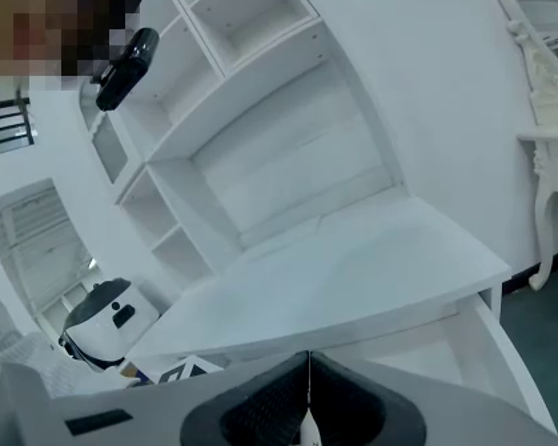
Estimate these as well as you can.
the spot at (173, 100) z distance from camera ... 82.3 centimeters
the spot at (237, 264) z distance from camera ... 77.6 centimeters
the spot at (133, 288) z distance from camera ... 115.2 centimeters
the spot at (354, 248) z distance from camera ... 37.6 centimeters
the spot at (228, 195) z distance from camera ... 89.5 centimeters
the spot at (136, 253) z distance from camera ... 124.9 centimeters
